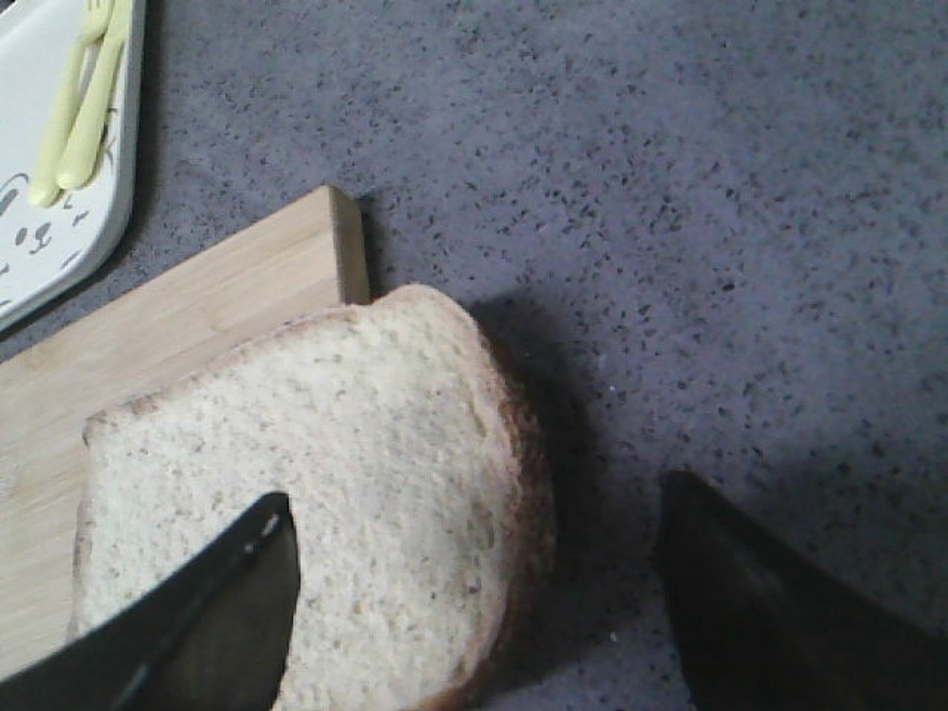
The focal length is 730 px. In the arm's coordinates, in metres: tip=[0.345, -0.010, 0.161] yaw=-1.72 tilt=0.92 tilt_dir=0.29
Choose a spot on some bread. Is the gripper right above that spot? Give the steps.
Bread: pixel (379, 414)
Where the gripper would land: (619, 580)
Error right in the picture ≈ -0.043 m
Error up in the picture ≈ 0.038 m
Picture right, in the arm's axes = (cos(yaw), sin(yaw)) = (cos(-1.72), sin(-1.72)) = (-0.149, -0.989)
Picture up, in the arm's axes = (-sin(yaw), cos(yaw)) = (0.989, -0.149)
Move = error right * picture right + error up * picture up = -0.043 * (-0.149, -0.989) + 0.038 * (0.989, -0.149) = (0.044, 0.037) m
Goal = tip + move = (0.345, -0.010) + (0.044, 0.037) = (0.389, 0.027) m
Length of the move = sqrt(0.044^2 + 0.037^2) = 0.057 m
Lined up (within 0.02 m)? 0.057 >= 0.02, so no
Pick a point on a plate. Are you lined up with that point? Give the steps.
Plate: pixel (54, 245)
Where the gripper would land: (619, 580)
Error right in the picture ≈ -0.258 m
Error up in the picture ≈ 0.171 m
Picture right, in the arm's axes = (cos(yaw), sin(yaw)) = (cos(-1.72), sin(-1.72)) = (-0.149, -0.989)
Picture up, in the arm's axes = (-sin(yaw), cos(yaw)) = (0.989, -0.149)
Move = error right * picture right + error up * picture up = -0.258 * (-0.149, -0.989) + 0.171 * (0.989, -0.149) = (0.208, 0.230) m
Goal = tip + move = (0.345, -0.010) + (0.208, 0.230) = (0.553, 0.220) m
Length of the move = sqrt(0.208^2 + 0.230^2) = 0.310 m
Lined up (within 0.02 m)? 0.310 >= 0.02, so no
